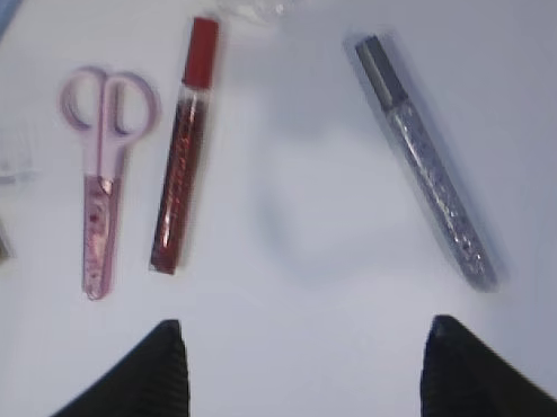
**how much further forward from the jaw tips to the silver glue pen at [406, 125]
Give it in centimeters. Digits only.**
15.0

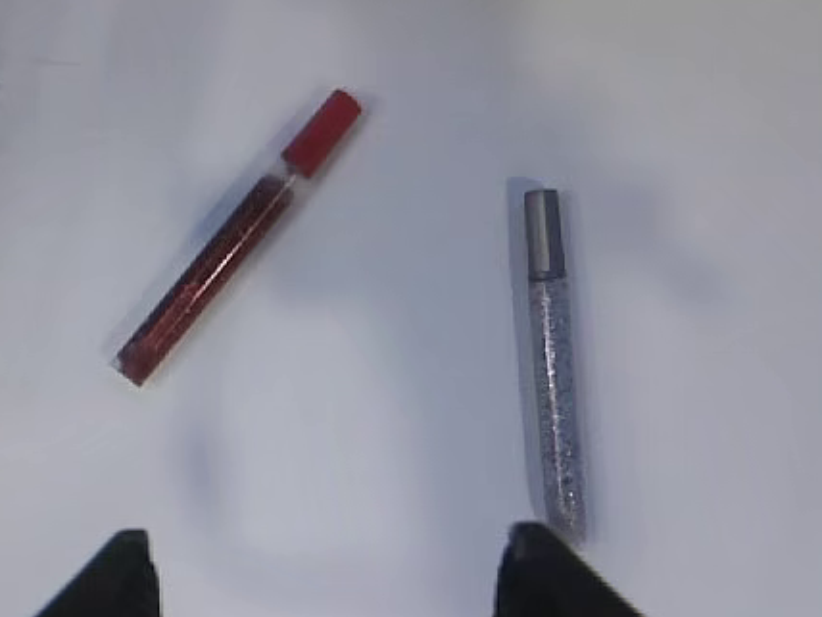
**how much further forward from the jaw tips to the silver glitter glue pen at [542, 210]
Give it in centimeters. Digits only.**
22.9

